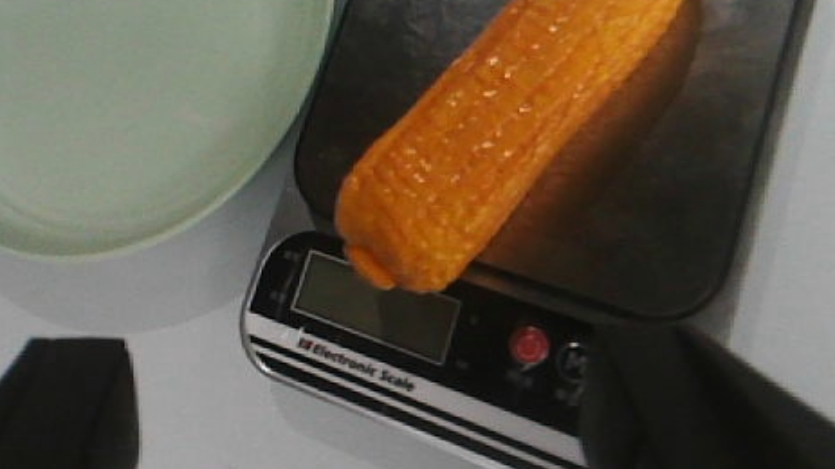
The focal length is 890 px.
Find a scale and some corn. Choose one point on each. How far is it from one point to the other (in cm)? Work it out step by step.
Scale: pixel (626, 237), depth ≈ 25.7 cm
Corn: pixel (435, 188), depth ≈ 23.8 cm
Difference in the image plane ≈ 5.9 cm
Depth difference = 25.7 − 23.8 = 1.9 cm
Straight-line distance = √(difference in the image plane² + depth difference²) = √(5.9² + 1.9²) = 6.2 cm
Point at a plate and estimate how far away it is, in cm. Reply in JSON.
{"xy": [114, 13], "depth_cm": 36.5}
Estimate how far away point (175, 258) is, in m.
0.339
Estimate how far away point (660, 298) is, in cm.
25.1
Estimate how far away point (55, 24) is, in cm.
37.3
